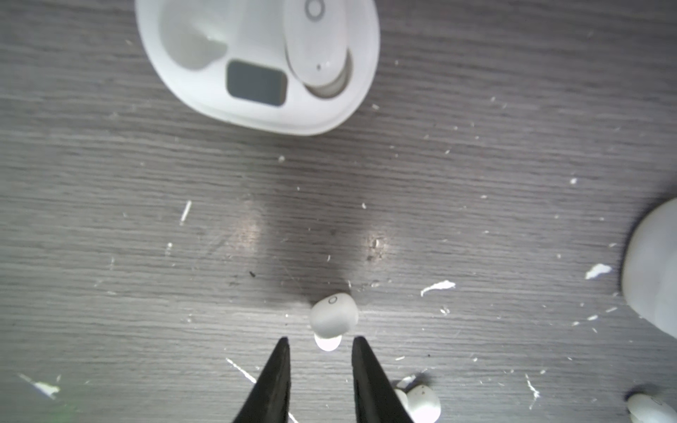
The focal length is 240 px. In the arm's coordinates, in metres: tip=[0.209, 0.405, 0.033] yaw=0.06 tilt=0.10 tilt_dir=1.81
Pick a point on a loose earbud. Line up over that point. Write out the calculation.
Loose earbud: pixel (334, 316)
Where the gripper would land: (321, 327)
Gap right in the picture ≈ 0.005 m
Gap up in the picture ≈ 0.005 m
Picture right, in the arm's axes = (cos(yaw), sin(yaw)) = (cos(0.06), sin(0.06)) = (0.998, 0.060)
Picture up, in the arm's axes = (-sin(yaw), cos(yaw)) = (-0.060, 0.998)
Move = gap right × picture right + gap up × picture up = 0.005 × (0.998, 0.060) + 0.005 × (-0.060, 0.998) = (0.005, 0.005) m
New position = tip + move = (0.209, 0.405) + (0.005, 0.005) = (0.214, 0.410) m
Distance to move = √(0.005² + 0.005²) = 0.007 m
Lined up before the move (within 0.02 m)? 0.007 < 0.02, so yes
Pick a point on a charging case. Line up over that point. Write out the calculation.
Charging case: pixel (256, 92)
Where the gripper would land: (321, 327)
Gap right in the picture ≈ -0.017 m
Gap up in the picture ≈ 0.086 m
Picture right, in the arm's axes = (cos(yaw), sin(yaw)) = (cos(0.06), sin(0.06)) = (0.998, 0.060)
Picture up, in the arm's axes = (-sin(yaw), cos(yaw)) = (-0.060, 0.998)
Move = gap right × picture right + gap up × picture up = -0.017 × (0.998, 0.060) + 0.086 × (-0.060, 0.998) = (-0.022, 0.085) m
New position = tip + move = (0.209, 0.405) + (-0.022, 0.085) = (0.187, 0.490) m
Distance to move = √((-0.022)² + 0.085²) = 0.088 m
Lined up before the move (within 0.02 m)? 0.088 ≥ 0.02, so no
